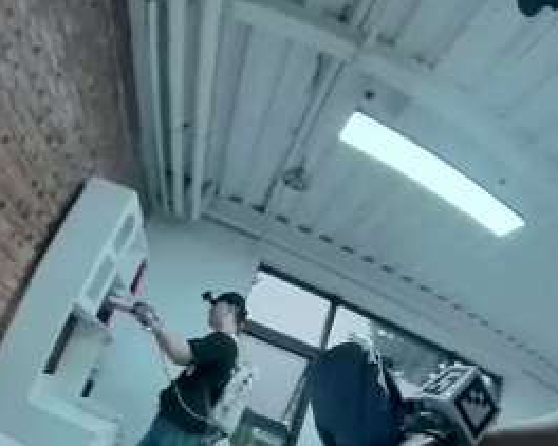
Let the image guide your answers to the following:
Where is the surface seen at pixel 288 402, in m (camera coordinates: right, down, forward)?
(0.136, 1.729, 2.794)

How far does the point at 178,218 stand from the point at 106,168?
1300 millimetres

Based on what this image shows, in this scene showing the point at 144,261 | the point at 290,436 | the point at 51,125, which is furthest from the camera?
the point at 290,436

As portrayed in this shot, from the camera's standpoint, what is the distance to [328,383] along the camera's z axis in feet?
0.986

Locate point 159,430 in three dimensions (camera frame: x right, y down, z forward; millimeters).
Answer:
(-623, 1070, 1357)

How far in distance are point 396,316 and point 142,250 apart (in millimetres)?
2742

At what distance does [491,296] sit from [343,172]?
2099 mm

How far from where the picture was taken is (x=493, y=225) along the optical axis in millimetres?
1897

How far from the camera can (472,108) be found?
65.73 inches

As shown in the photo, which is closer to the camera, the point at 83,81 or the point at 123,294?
the point at 83,81

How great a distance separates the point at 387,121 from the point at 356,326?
214.4 centimetres

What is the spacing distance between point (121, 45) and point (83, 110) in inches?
16.66

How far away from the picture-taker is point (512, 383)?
3.398m

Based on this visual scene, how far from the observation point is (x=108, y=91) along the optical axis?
5.316ft

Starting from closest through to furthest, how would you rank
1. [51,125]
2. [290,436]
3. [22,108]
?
[22,108] < [51,125] < [290,436]

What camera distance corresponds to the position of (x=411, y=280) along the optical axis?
11.196ft

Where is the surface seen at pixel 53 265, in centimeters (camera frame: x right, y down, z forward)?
(-108.4, 14.5, 133.0)

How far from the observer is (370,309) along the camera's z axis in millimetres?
3406

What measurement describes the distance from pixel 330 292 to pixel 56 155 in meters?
2.808

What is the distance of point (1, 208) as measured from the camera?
3.422ft

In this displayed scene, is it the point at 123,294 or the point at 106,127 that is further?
the point at 123,294

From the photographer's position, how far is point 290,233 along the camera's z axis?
3.298 m

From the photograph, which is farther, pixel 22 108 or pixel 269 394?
pixel 269 394
